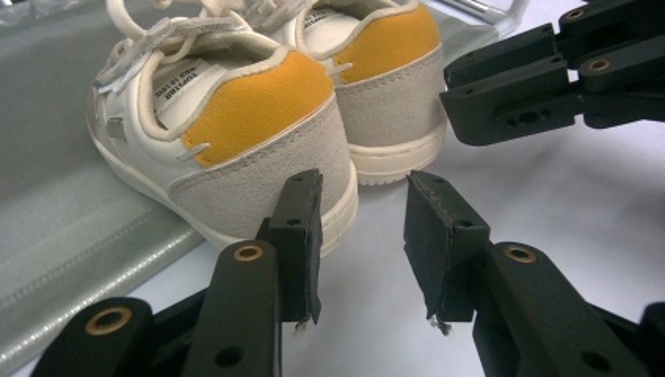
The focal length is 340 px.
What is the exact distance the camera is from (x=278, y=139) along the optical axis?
0.09m

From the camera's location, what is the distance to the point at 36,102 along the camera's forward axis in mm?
201

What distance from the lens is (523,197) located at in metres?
0.17

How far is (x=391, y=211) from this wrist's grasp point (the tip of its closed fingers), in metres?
0.05

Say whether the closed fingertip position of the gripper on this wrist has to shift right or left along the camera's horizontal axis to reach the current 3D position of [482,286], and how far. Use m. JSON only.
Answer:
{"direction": "right", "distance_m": 0.022}

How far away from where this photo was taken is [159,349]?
0.203ft

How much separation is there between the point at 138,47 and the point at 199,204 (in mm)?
50

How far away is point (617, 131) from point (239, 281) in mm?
241

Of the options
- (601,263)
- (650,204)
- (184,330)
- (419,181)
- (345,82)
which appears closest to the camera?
(184,330)

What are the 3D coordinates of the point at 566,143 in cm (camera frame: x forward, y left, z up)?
(19.5, -13.5, 2.6)

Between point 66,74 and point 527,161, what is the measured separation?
0.29 metres

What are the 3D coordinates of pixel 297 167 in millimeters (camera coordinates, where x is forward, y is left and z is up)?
(94, 10, 6)

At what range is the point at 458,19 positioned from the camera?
276 millimetres

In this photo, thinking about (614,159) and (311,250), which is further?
(614,159)

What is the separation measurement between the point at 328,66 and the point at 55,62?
214mm

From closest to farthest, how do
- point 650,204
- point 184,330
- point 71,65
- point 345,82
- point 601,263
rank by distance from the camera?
point 184,330, point 345,82, point 601,263, point 650,204, point 71,65

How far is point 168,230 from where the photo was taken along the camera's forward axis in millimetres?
150

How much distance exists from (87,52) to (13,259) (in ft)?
0.52

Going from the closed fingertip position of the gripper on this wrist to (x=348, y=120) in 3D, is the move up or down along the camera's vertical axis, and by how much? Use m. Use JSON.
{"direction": "up", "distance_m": 0.035}

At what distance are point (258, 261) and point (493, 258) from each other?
1.84 inches

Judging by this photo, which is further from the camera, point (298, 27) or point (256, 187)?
point (298, 27)

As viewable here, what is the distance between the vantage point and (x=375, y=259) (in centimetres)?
14.8

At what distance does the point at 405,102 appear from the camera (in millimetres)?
129

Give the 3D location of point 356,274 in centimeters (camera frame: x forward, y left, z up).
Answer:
(14.4, -1.0, -3.6)

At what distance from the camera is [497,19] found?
0.886ft

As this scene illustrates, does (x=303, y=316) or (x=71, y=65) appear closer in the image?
(x=303, y=316)

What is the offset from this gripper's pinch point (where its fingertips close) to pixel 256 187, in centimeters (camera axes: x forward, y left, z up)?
(-2.0, 3.0, 0.8)
